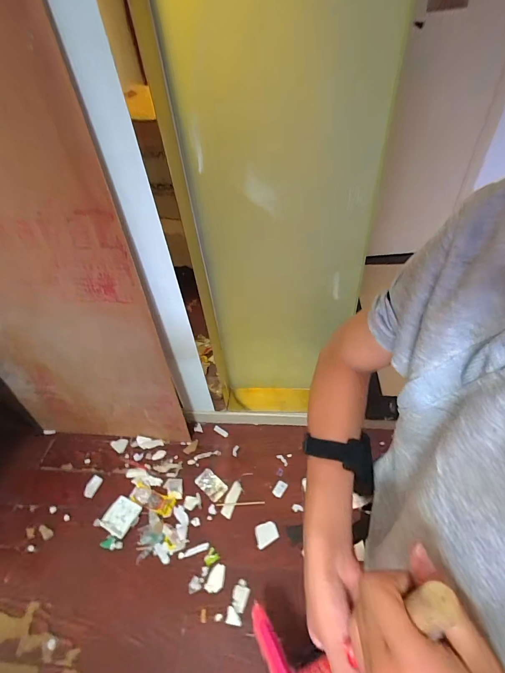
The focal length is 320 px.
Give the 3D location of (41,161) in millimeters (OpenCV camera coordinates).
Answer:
(-498, -415, 767)

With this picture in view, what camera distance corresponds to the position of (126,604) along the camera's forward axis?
3.598 feet

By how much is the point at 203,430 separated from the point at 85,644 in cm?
79.9

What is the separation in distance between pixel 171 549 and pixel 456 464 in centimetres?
126.5

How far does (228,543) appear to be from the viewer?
1.20 meters

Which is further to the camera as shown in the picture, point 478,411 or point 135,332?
point 135,332

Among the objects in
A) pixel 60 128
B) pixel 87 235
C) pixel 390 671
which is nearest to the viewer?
pixel 390 671

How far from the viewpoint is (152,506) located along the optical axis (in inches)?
51.18

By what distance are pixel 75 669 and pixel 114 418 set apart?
2.666ft

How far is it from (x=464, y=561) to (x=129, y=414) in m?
1.42

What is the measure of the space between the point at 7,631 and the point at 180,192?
1534 mm

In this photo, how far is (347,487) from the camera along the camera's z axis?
0.36 m

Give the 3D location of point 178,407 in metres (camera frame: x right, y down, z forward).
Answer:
(-0.320, 0.307, 1.399)

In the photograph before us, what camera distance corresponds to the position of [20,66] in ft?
2.04

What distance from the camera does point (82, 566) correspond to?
46.67 inches

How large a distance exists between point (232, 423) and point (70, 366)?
0.74m

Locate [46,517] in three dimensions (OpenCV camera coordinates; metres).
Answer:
(-0.828, 0.731, 1.305)

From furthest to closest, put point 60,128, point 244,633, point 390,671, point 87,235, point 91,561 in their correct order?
1. point 91,561
2. point 244,633
3. point 87,235
4. point 60,128
5. point 390,671

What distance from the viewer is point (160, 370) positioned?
1293 mm

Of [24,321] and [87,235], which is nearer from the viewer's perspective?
[87,235]

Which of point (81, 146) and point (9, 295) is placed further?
point (9, 295)

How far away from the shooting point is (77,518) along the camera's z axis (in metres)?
1.31

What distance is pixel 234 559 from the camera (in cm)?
116.5
